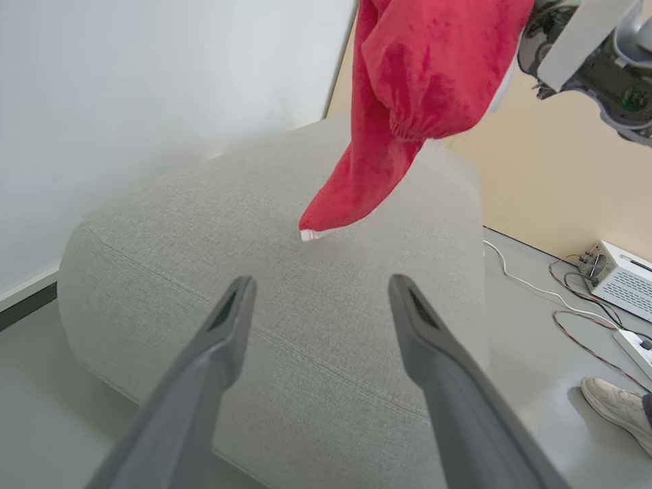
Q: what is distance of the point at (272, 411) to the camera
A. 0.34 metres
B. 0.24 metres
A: A
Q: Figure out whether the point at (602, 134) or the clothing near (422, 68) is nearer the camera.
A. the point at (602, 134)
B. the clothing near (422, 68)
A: B
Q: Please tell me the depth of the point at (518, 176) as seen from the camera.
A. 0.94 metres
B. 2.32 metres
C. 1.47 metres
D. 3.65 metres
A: C
